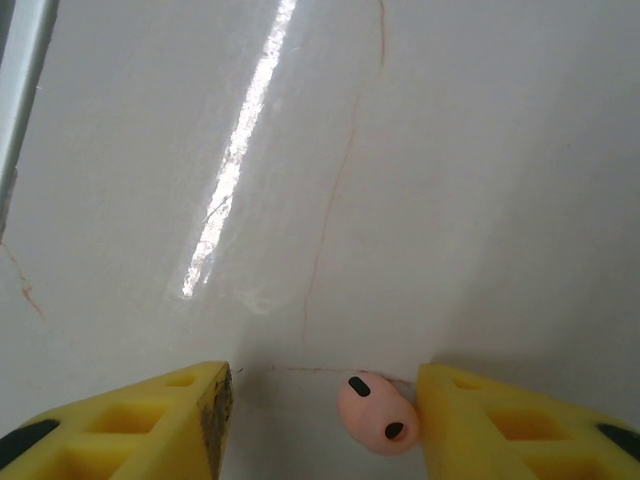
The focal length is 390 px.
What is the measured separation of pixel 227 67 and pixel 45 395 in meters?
0.110

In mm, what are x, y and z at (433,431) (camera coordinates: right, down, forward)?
(24, 40, 81)

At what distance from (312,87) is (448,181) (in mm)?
40

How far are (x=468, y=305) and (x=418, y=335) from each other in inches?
0.56

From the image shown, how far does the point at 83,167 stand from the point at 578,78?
0.409 feet

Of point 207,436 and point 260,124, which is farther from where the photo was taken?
point 260,124

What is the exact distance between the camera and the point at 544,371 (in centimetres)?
9.3

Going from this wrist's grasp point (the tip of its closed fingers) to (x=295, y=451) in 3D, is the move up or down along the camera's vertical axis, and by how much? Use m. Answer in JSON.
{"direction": "down", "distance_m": 0.024}

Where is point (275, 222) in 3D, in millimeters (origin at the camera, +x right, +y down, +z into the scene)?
(-11, -4, 100)

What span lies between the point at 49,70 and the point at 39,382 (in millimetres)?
91

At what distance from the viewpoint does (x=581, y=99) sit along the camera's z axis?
0.085m

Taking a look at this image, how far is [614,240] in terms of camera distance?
0.287 feet

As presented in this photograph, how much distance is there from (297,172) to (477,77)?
0.047m

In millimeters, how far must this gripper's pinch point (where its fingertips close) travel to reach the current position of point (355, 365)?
11

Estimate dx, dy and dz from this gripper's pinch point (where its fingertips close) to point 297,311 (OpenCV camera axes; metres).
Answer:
(-0.007, -0.015, 0.008)

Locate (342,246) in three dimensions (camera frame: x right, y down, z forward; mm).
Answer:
(6, 2, 98)

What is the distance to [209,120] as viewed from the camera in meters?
0.100

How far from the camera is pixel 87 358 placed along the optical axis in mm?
114

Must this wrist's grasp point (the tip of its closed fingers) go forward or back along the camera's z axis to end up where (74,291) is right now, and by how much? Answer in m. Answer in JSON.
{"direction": "forward", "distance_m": 0.018}

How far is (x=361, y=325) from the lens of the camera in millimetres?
99

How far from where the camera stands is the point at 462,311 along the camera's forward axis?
0.095 m

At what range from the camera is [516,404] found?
7.0cm

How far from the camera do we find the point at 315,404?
0.341 ft

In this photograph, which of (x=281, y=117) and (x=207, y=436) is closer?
(x=207, y=436)
